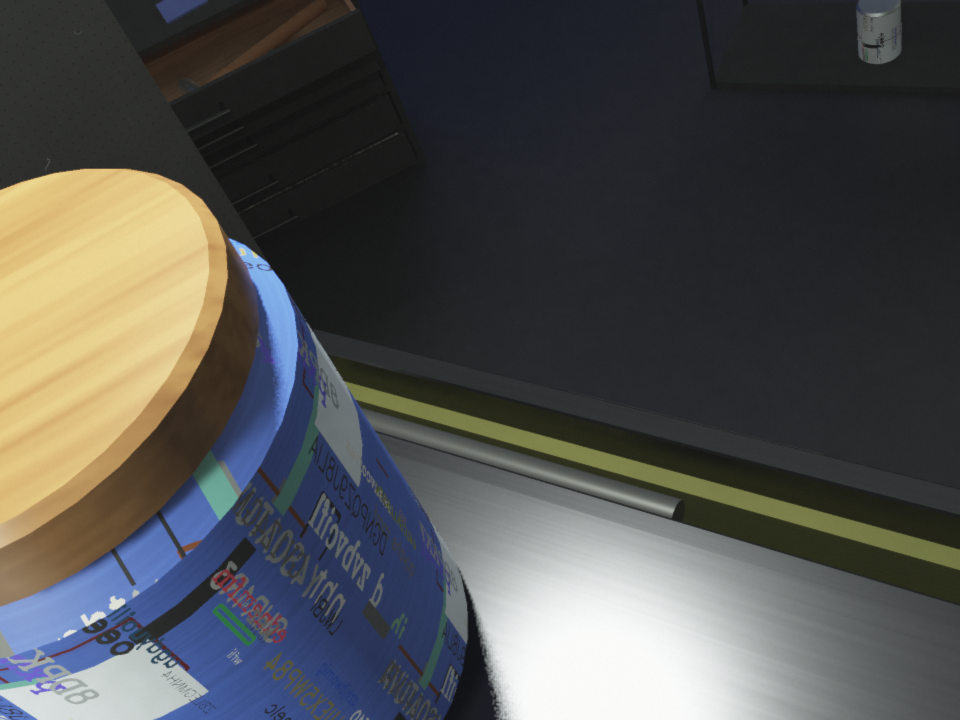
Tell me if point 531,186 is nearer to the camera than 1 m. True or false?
false
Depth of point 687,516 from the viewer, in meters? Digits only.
0.472
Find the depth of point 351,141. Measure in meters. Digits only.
2.148
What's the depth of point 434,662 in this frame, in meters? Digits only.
0.226
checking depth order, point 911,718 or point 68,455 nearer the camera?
point 68,455
